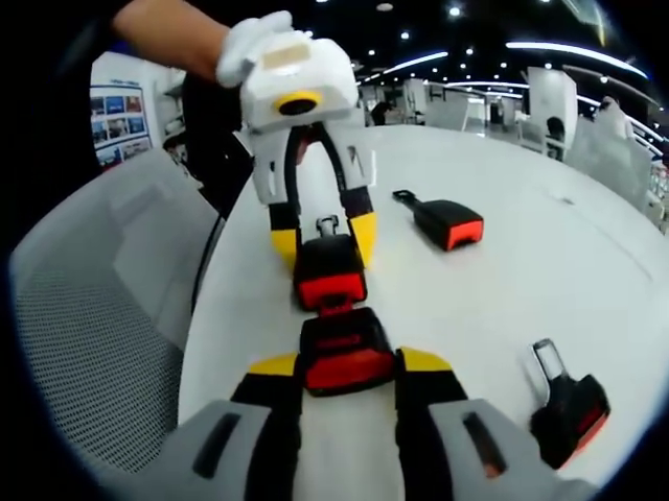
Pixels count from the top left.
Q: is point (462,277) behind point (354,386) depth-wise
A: yes
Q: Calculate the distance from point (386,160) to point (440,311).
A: roughly 46.5 cm
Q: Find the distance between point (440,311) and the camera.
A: Maybe 14.1 cm.
